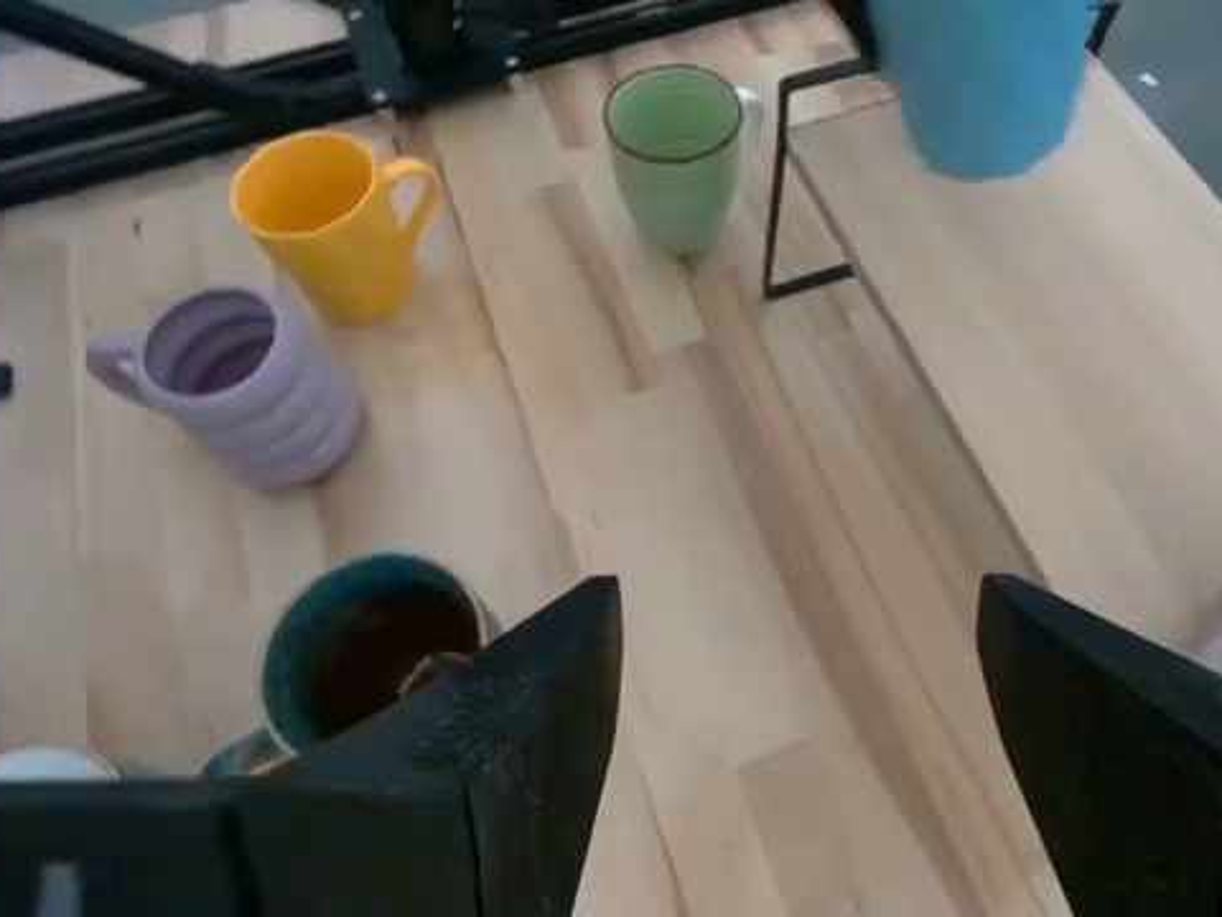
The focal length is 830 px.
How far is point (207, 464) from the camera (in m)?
0.525
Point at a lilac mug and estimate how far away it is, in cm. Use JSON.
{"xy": [266, 390], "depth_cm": 44.2}
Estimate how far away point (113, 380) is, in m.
0.475
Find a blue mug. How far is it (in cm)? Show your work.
Position in the image: (978, 54)
Endpoints: (897, 90), (1080, 90)
Size in the image = 1080 - 897 = 183 px
Physical size ≈ 7.4 cm
Depth = focal length · physical size / size in the image = 830 · 7.4 / 183 = 33.6 cm
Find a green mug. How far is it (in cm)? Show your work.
Position in the image: (678, 115)
Endpoints: (639, 224), (704, 69)
Size in the image = √((704 - 639)² + (224 - 69)²) = 168 px
Physical size ≈ 10.8 cm
Depth = focal length · physical size / size in the image = 830 · 10.8 / 168 = 53.4 cm
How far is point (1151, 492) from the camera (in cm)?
35.7
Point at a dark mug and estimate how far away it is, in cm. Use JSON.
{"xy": [390, 622], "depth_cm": 42.2}
